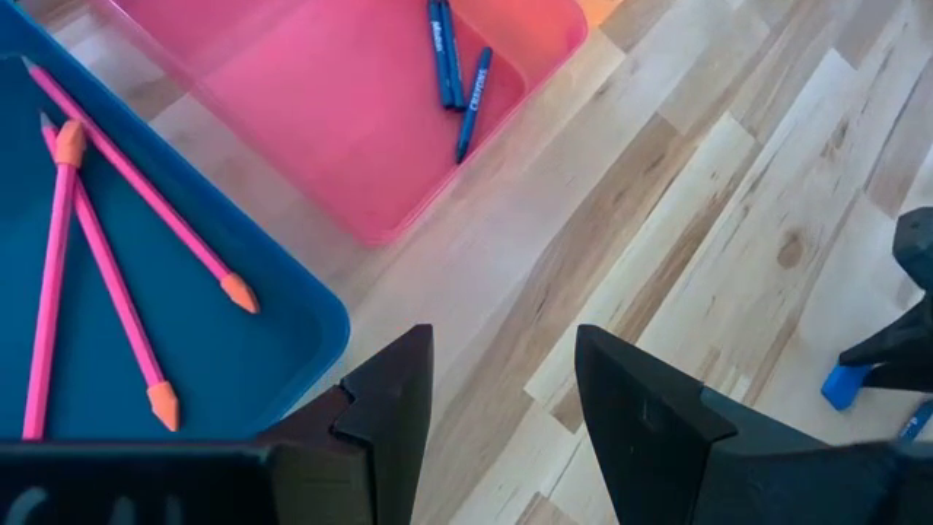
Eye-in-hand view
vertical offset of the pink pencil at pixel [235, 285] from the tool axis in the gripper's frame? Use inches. Go 1.6 in down.
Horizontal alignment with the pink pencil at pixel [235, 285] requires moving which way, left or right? Left, no doubt.
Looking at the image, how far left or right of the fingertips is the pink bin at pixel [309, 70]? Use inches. 4.4 in left, approximately.
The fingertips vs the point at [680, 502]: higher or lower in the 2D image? In the 2D image, the fingertips appear higher than the point at [680, 502].
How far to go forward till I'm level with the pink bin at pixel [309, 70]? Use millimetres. 220 mm.
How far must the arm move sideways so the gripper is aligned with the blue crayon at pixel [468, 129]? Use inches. 0.5 in left, approximately.
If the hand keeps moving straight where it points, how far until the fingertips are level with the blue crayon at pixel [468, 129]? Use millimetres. Close to 221 mm.
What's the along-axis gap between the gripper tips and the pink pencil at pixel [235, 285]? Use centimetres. Estimated 13.6 cm.
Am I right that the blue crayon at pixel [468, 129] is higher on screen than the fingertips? Yes.
